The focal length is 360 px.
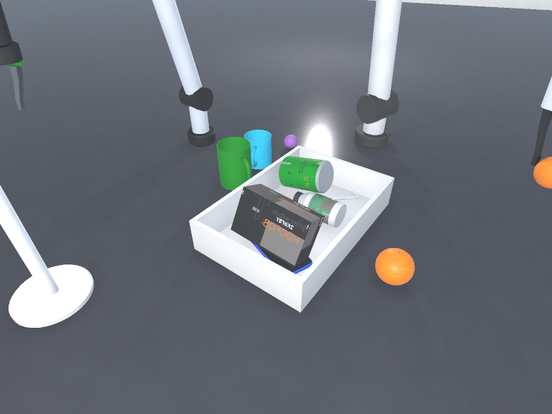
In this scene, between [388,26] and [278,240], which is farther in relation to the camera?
[388,26]

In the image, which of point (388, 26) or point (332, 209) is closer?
point (332, 209)

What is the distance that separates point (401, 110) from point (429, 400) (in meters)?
1.045

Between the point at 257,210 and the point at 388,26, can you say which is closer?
the point at 257,210

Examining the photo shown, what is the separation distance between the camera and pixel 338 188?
35.34 inches

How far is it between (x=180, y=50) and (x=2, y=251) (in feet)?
1.982

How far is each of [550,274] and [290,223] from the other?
505mm

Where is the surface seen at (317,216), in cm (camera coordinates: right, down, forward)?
(7.7, 1.7, 66.2)

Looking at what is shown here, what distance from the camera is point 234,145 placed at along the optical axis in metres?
0.906

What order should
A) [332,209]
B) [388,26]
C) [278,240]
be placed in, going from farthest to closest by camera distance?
[388,26], [332,209], [278,240]

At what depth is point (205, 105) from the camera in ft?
3.339

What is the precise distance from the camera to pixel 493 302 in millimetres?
626

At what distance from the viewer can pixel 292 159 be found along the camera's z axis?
32.18 inches

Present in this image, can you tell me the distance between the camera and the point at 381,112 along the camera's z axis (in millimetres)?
1001

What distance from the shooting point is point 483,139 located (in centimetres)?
111.6

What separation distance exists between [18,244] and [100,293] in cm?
15.9

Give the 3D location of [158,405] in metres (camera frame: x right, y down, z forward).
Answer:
(-0.161, 0.273, 0.491)

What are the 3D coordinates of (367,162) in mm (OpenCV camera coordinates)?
(258, -124, 1003)

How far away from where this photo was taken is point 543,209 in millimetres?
835

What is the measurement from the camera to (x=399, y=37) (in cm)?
218.8

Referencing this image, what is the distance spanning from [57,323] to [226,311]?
279mm

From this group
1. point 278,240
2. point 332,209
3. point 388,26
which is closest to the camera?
point 278,240

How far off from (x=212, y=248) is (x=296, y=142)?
1.607 ft
